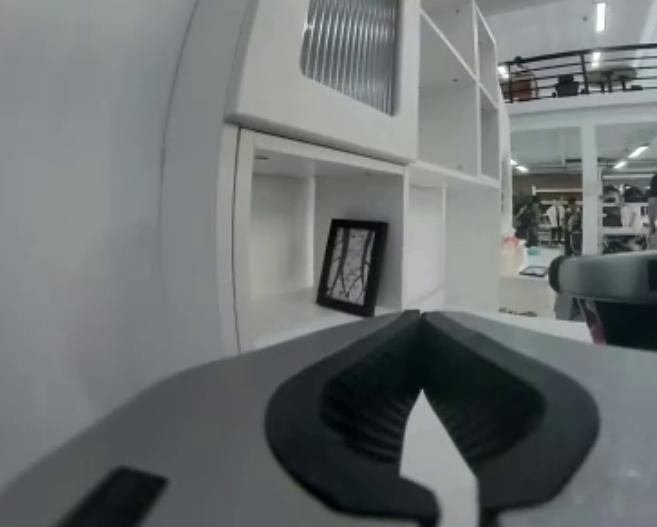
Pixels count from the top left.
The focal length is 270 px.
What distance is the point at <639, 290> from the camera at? roughly 9.4 centimetres
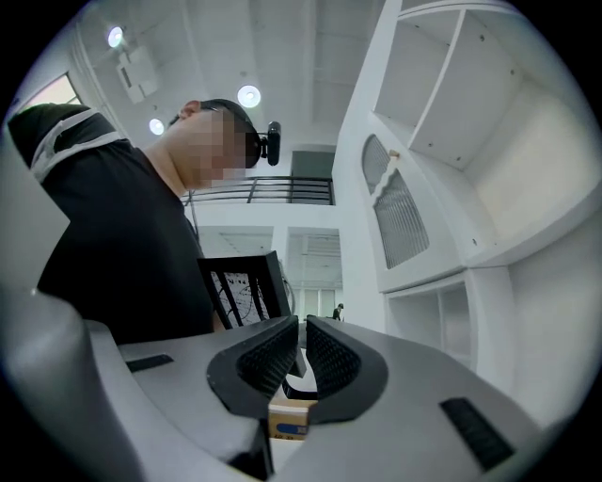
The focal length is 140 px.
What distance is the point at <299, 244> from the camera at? roughly 287.0 centimetres
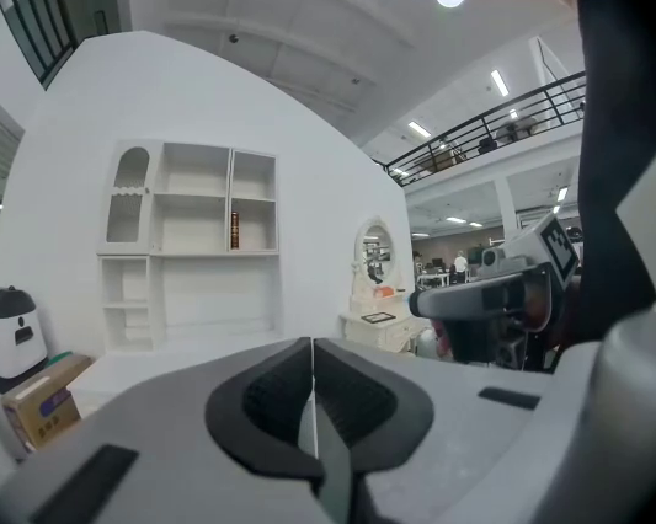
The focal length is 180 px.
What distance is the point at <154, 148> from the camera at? roughly 66.1 centimetres
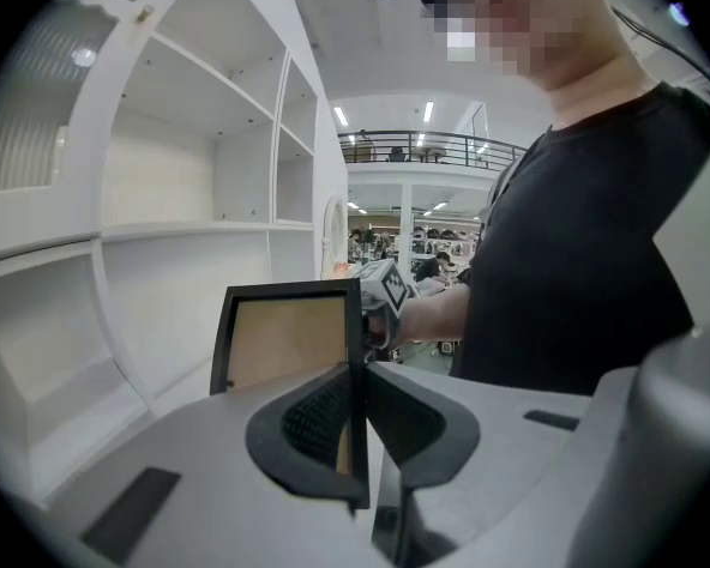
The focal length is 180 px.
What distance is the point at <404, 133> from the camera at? roughly 339.0 centimetres
